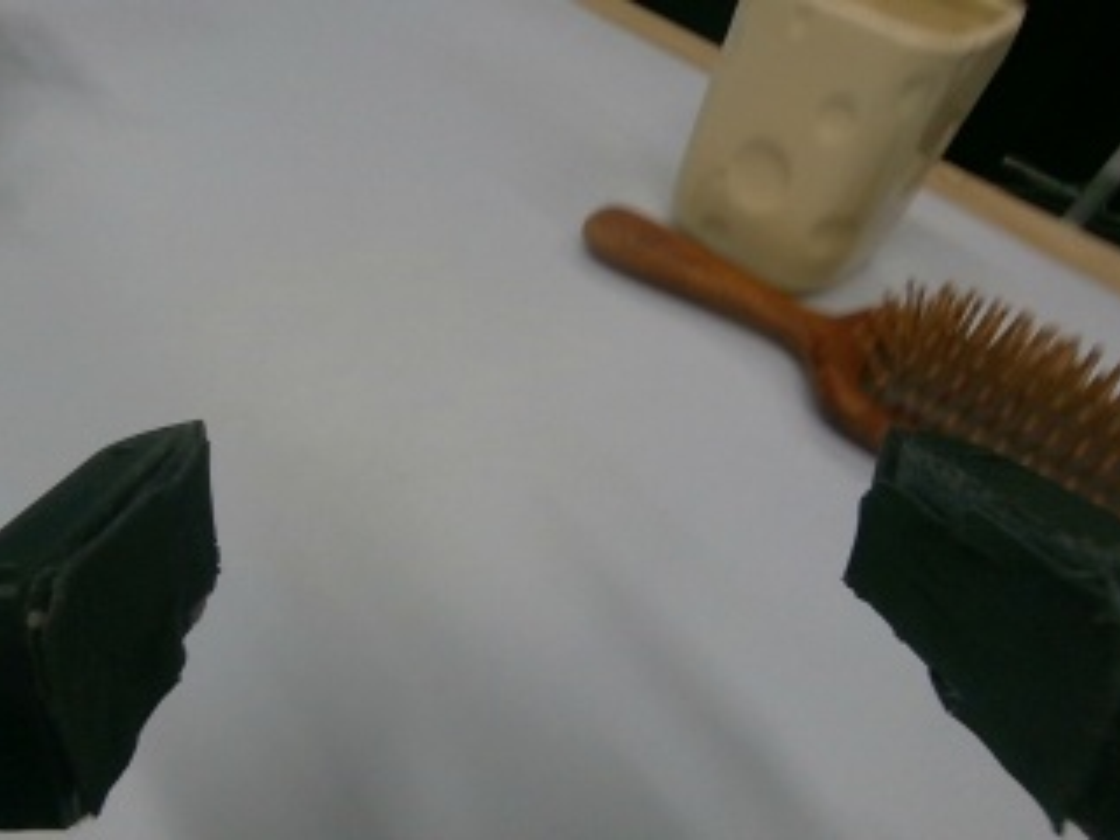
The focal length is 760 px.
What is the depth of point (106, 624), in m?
0.07
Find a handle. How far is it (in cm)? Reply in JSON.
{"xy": [652, 253], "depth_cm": 31.1}
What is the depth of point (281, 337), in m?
0.28
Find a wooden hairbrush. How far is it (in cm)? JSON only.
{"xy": [939, 362], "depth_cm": 26.2}
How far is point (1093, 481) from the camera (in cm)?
23.9
